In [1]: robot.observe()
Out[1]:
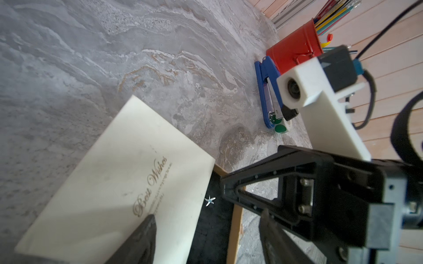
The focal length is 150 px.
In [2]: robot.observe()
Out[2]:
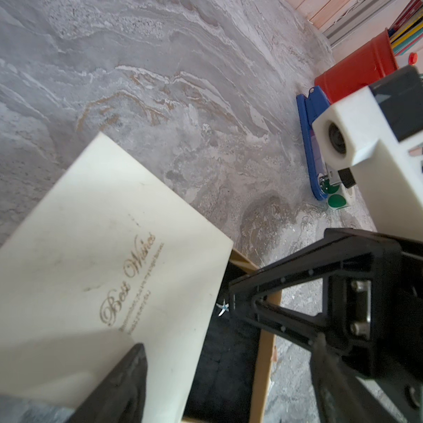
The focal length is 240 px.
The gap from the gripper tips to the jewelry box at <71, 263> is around 6.8 cm.
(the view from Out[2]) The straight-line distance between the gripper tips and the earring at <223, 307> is 5.3 cm.
